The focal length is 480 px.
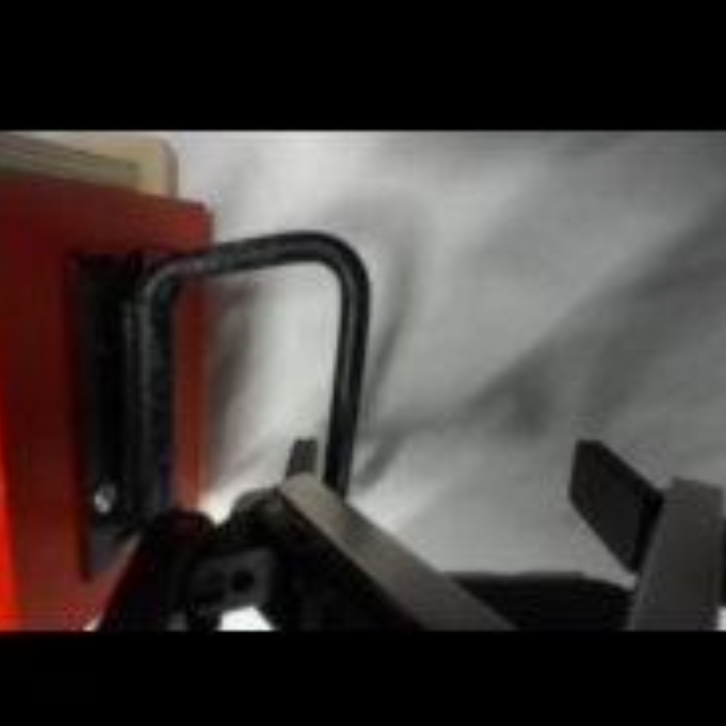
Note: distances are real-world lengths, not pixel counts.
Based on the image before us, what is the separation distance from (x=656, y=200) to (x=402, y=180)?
7.5 centimetres

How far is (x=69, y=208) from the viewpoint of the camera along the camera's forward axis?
0.12 m

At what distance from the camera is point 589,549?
171 millimetres

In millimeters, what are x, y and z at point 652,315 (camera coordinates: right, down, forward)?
(90, -15, 152)

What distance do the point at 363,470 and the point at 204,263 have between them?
93 millimetres

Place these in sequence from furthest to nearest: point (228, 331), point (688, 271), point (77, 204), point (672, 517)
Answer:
point (228, 331), point (688, 271), point (77, 204), point (672, 517)

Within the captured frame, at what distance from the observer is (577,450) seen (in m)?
0.14

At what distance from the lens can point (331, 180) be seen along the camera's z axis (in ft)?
0.52

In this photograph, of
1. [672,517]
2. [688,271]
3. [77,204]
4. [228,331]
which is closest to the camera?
[672,517]

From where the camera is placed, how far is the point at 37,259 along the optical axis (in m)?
0.12

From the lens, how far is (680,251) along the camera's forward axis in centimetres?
14.8

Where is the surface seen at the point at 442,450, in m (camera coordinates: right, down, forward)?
(0.028, 0.032, 0.172)

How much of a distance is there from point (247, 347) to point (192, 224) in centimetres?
4.6

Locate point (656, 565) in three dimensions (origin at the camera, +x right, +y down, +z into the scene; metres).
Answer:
(0.049, 0.034, 0.079)

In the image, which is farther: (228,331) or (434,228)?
(228,331)

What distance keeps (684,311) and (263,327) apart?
0.449 ft

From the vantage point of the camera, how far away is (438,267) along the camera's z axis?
0.16 metres

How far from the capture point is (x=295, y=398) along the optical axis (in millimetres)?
178

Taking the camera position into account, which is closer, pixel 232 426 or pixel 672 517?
pixel 672 517

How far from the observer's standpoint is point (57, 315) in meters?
0.12

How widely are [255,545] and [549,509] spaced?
114 mm

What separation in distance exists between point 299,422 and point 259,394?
18 mm
